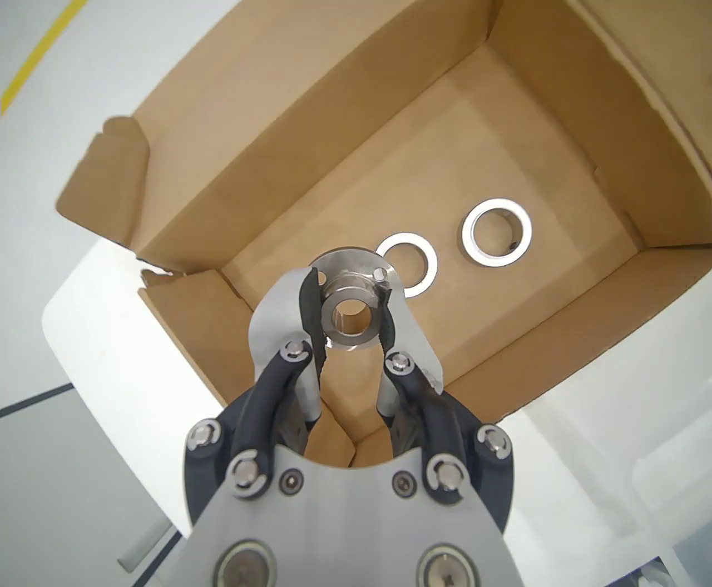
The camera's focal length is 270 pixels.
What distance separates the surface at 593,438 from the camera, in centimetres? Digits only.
21.0
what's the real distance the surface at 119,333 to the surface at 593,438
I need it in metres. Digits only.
0.465
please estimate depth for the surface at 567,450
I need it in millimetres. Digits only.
214
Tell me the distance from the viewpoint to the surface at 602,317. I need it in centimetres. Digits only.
16.5
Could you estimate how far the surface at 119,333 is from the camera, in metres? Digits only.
0.273
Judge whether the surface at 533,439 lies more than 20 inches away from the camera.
No
